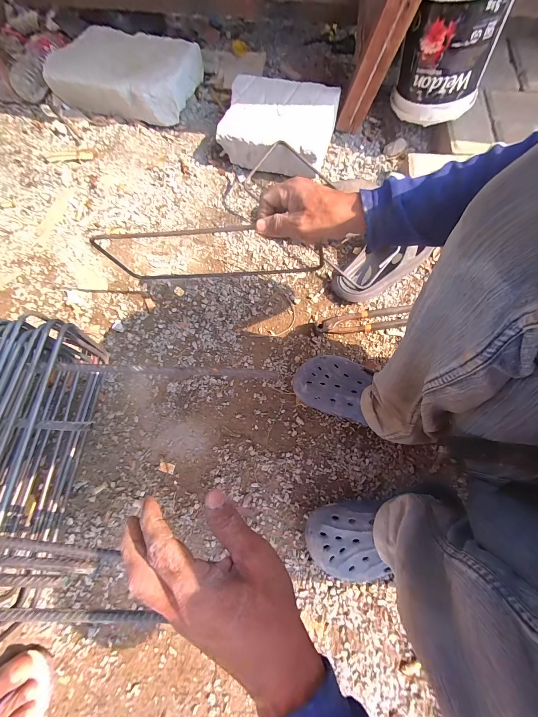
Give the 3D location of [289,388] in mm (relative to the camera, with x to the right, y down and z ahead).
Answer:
(39, 57, 545)

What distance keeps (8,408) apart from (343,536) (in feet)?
1.571

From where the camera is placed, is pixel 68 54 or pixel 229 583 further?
pixel 68 54

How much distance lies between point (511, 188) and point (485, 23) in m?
0.662

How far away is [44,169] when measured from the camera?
0.664 metres

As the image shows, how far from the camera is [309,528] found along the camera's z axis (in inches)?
17.26

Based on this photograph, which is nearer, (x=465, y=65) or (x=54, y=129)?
(x=465, y=65)

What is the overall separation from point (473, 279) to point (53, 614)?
1.598ft

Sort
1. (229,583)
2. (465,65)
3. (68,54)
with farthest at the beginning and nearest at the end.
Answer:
(68,54)
(465,65)
(229,583)

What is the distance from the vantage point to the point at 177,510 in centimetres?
48.6

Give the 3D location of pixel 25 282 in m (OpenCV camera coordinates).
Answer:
(-0.524, -0.165, 0.604)

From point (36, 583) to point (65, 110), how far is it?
98.9cm

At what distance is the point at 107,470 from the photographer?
1.667ft

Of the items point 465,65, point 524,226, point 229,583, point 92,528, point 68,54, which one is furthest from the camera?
point 68,54

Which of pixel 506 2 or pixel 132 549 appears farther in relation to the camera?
pixel 506 2

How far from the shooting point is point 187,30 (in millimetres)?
814

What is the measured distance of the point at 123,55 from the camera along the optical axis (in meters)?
0.676

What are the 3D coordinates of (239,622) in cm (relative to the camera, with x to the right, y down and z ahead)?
(-1.9, 17.0, 18.0)

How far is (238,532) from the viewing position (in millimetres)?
215

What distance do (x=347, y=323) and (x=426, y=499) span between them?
336mm

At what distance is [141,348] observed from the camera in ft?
1.880

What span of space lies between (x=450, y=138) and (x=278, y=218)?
0.639 metres

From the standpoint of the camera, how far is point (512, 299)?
0.177m
